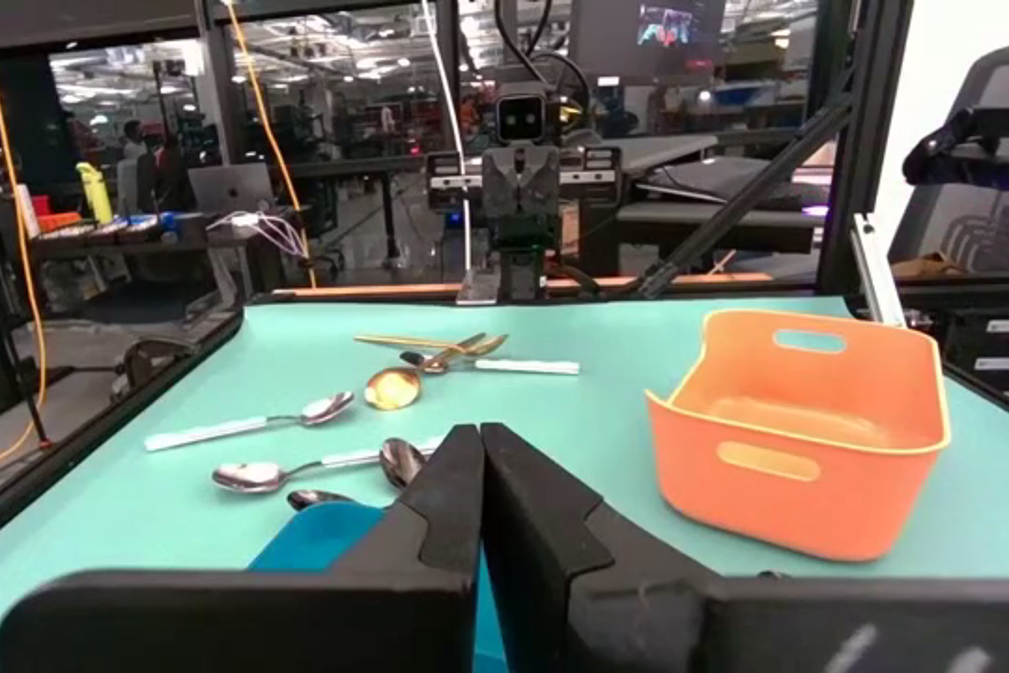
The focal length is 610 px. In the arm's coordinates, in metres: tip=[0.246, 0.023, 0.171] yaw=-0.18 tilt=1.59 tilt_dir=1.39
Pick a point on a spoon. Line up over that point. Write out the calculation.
Spoon: pixel (324, 410)
Where the gripper would land: below the image
Gap right in the image ≈ -0.103 m
Gap up in the image ≈ 0.378 m
Image right, in the arm's axes = (cos(yaw), sin(yaw)) = (cos(-0.18), sin(-0.18)) = (0.984, -0.179)
Image up, in the arm's axes = (-sin(yaw), cos(yaw)) = (0.179, 0.984)
Move = gap right · image right + gap up · image up = -0.103 · (0.984, -0.179) + 0.378 · (0.179, 0.984) = (-0.034, 0.390) m
New position = tip + move = (0.246, 0.023) + (-0.034, 0.390) = (0.212, 0.413) m
Distance to move = √((-0.034)² + 0.390²) = 0.391 m
Lined up to begin with (within 0.02 m)? 0.391 ≥ 0.02, so no
